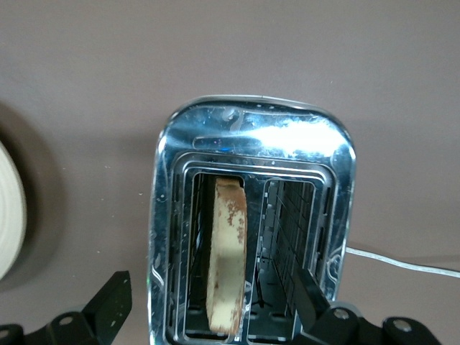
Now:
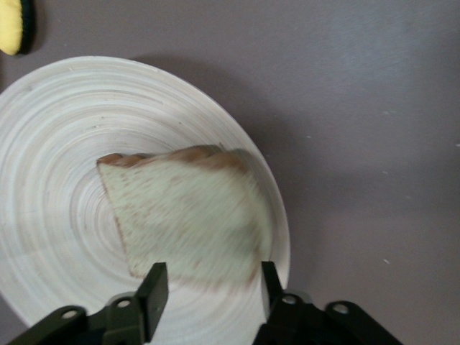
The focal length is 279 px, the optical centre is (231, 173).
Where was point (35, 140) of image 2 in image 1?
out of view
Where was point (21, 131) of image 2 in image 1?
out of view
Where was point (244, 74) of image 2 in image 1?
[30, 121]
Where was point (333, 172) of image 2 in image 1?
[73, 191]
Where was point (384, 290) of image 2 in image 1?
[94, 269]
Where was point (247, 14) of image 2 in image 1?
[38, 89]
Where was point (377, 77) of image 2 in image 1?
[102, 145]
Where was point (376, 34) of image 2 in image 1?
[104, 124]
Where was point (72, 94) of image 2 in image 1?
out of view
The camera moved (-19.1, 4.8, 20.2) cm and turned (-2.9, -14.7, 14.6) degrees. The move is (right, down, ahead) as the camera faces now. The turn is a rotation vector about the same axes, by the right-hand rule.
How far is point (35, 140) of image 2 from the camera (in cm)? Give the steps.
In image 1: out of view, so can't triangulate
Depth by eye ~ 24.7 cm
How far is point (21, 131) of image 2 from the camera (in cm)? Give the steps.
In image 1: out of view, so can't triangulate
Depth by eye ~ 24.3 cm
